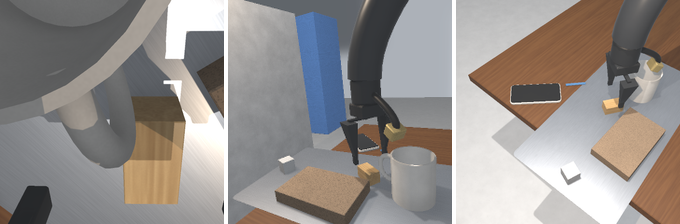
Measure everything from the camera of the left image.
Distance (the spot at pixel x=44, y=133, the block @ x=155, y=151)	7.1 centimetres
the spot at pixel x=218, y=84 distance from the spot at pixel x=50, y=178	12.1 centimetres
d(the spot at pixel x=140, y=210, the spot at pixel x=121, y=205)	1.4 centimetres
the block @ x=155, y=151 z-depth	12.3 centimetres
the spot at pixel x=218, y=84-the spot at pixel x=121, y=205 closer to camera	the spot at pixel x=218, y=84
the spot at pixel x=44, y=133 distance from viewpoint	15.8 centimetres
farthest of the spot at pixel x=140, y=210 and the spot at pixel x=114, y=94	the spot at pixel x=140, y=210
